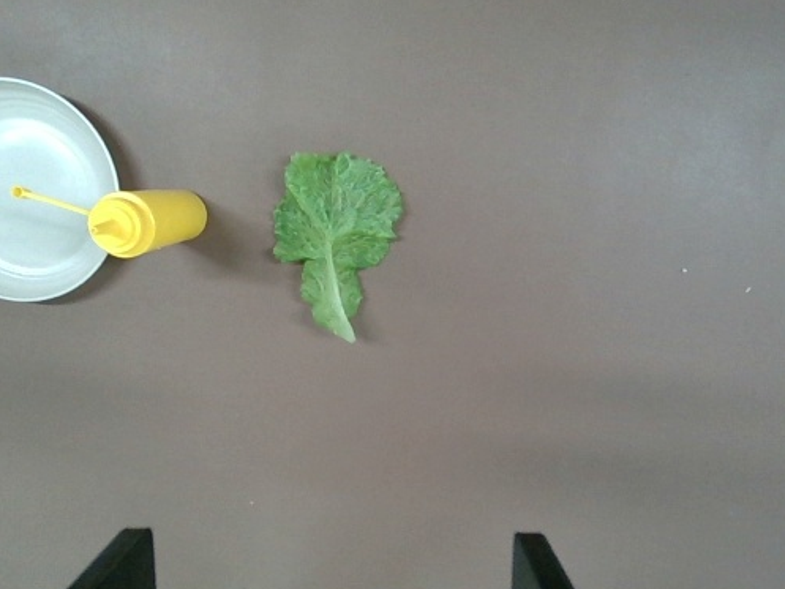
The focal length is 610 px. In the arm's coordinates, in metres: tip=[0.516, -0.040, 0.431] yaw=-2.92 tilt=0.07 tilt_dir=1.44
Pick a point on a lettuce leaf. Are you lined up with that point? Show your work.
Lettuce leaf: at (338, 210)
Spot straight below the gripper: (375, 303)
Error right in the image ≈ -0.032 m
Error up in the image ≈ 0.088 m
Image right, in the arm's axes = (cos(yaw), sin(yaw)) = (cos(-2.92), sin(-2.92)) = (-0.976, -0.220)
Image up, in the arm's axes = (-sin(yaw), cos(yaw)) = (0.220, -0.976)
Move = error right · image right + error up · image up = -0.032 · (-0.976, -0.220) + 0.088 · (0.220, -0.976) = (0.051, -0.079) m
Target = tip + move = (0.516, -0.040) + (0.051, -0.079) = (0.567, -0.119) m
Length of the move = √(0.051² + (-0.079)²) = 0.094 m
Lined up (within 0.02 m)? 0.094 ≥ 0.02, so no
